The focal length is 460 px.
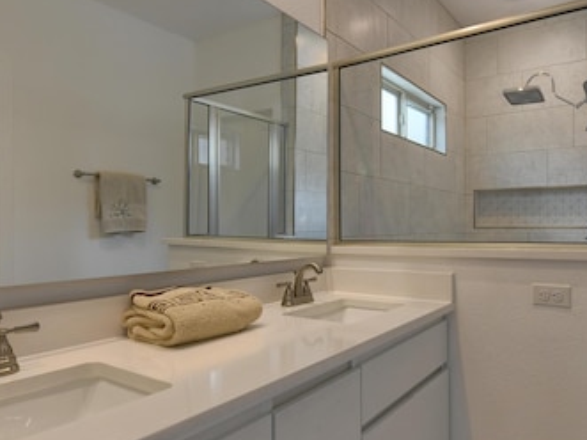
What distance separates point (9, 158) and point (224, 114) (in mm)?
599

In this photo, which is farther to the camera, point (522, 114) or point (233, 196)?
point (522, 114)

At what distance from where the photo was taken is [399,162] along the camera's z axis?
6.73ft

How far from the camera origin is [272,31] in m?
1.55

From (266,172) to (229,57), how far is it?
394mm

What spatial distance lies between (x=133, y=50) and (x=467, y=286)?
3.72 ft

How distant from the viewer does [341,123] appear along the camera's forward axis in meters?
1.85

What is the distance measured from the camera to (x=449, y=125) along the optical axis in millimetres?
2091

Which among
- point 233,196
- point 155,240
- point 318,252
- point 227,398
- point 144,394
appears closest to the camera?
point 227,398

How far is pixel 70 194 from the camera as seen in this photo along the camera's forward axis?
3.33 ft

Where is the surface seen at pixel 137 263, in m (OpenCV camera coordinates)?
(-0.37, 0.11, 1.14)

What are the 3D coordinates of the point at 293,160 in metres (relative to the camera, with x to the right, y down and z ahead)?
(0.01, -0.22, 1.68)

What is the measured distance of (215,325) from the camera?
1.06 m

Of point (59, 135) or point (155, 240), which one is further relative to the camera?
point (155, 240)

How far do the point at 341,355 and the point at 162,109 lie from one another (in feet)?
2.45

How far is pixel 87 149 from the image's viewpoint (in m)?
1.04

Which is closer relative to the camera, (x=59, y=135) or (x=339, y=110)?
(x=59, y=135)

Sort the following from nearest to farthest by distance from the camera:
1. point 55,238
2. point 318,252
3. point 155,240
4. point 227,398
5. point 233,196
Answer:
point 227,398 → point 55,238 → point 155,240 → point 233,196 → point 318,252

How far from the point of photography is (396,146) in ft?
6.69

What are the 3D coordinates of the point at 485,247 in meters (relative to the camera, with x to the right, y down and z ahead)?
(0.60, 0.09, 1.37)

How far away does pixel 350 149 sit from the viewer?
188cm

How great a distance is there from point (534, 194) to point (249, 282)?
4.44 feet

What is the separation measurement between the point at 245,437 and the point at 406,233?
1.29m
